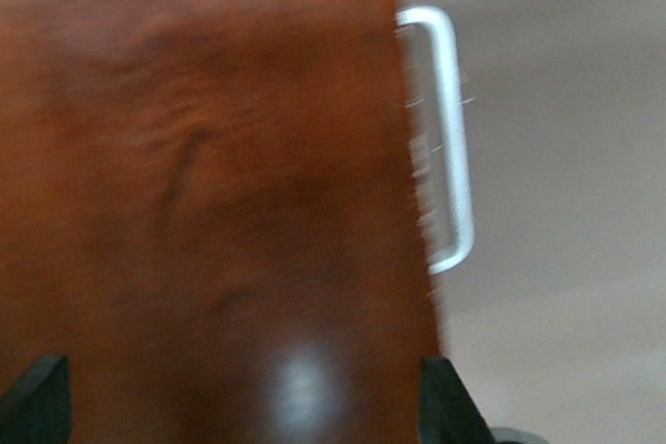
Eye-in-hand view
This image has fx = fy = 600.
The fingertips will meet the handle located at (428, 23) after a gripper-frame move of 12.5 cm right, 13.2 cm up and 31.8 cm forward.
